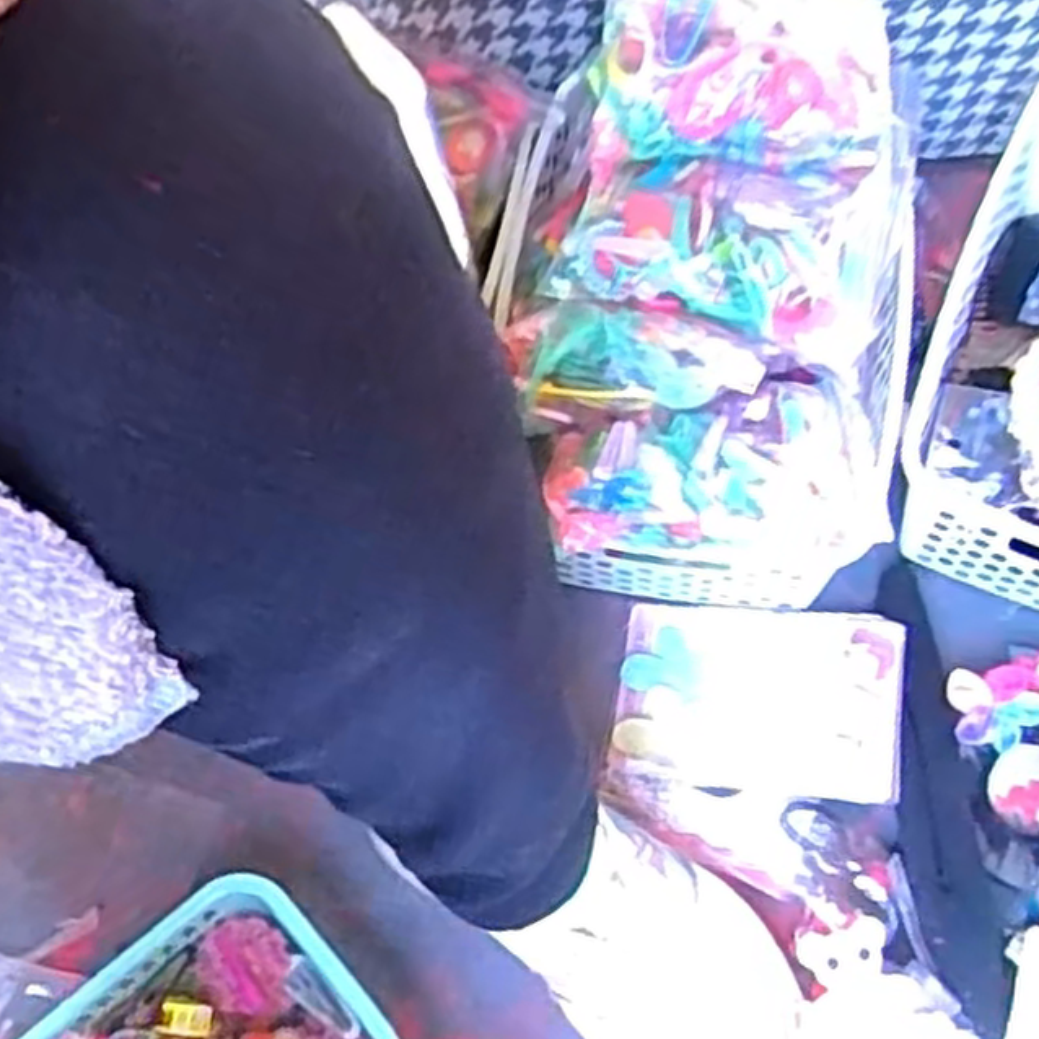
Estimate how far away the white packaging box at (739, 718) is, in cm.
59.3
